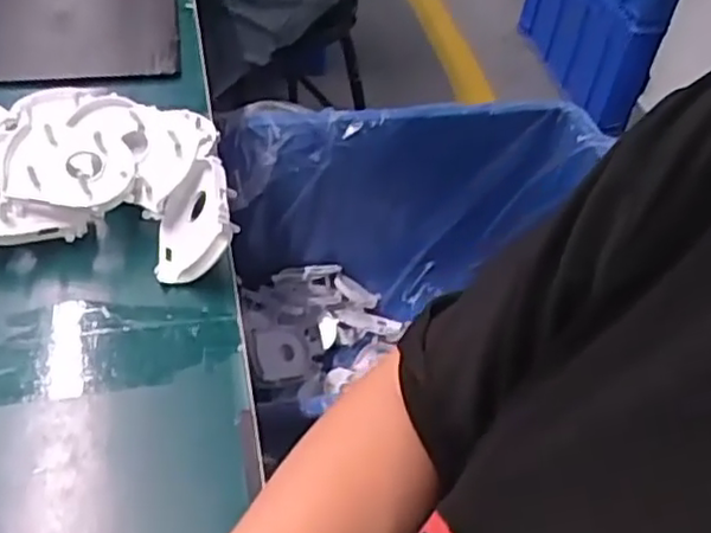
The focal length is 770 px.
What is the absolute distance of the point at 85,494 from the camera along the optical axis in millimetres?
401

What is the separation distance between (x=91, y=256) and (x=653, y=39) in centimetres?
120.0

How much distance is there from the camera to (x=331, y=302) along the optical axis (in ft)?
3.257

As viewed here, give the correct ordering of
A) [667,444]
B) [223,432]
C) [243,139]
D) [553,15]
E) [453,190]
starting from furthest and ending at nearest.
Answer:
1. [553,15]
2. [453,190]
3. [243,139]
4. [223,432]
5. [667,444]

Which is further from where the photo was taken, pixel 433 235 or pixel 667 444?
pixel 433 235

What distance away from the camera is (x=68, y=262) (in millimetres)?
534

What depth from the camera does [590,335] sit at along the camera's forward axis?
0.272 meters

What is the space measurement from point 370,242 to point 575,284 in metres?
0.702

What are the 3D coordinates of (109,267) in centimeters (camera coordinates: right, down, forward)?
(-17.7, 0.0, 55.0)

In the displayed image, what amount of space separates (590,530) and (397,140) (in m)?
0.713

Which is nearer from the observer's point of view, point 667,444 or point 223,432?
point 667,444

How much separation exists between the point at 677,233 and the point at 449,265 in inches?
30.49

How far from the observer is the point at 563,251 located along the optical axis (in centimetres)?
30.0

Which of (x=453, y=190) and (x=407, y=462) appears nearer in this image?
(x=407, y=462)

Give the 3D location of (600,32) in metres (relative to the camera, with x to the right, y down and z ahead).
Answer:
(0.469, -0.449, 1.496)

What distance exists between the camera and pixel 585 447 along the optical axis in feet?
0.780

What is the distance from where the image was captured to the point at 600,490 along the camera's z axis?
229mm

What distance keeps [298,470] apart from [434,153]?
2.051ft

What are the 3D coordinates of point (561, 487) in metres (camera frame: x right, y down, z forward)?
(0.062, 0.067, 0.236)

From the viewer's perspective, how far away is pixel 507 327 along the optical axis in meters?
0.323

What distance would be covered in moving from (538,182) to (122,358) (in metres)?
0.614

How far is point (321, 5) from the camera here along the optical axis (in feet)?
3.675

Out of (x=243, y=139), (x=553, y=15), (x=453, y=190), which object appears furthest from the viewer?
(x=553, y=15)
